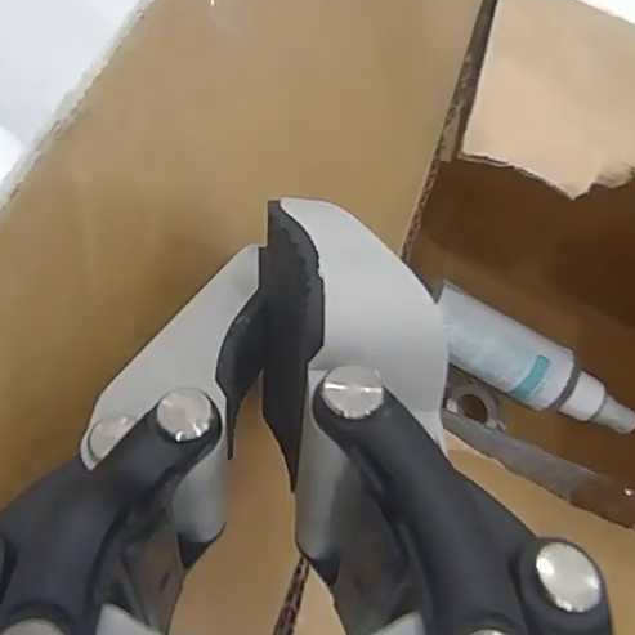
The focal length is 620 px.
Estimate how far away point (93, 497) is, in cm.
7.6
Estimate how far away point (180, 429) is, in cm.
8.4
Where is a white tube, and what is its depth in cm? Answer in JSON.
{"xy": [527, 366], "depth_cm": 33.0}
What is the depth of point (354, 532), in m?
0.085
